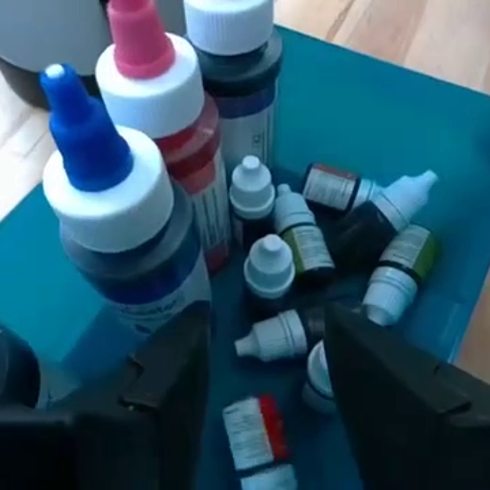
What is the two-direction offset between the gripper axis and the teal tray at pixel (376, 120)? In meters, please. right 0.044 m, up 0.044 m
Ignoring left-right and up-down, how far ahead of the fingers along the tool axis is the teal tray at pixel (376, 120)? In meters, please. 0.080 m
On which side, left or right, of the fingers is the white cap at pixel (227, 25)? left
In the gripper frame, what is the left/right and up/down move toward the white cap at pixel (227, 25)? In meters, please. left 0.013 m, up 0.073 m
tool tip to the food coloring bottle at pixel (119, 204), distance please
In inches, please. 1.9 in
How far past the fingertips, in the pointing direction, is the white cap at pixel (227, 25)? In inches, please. 1.8 in
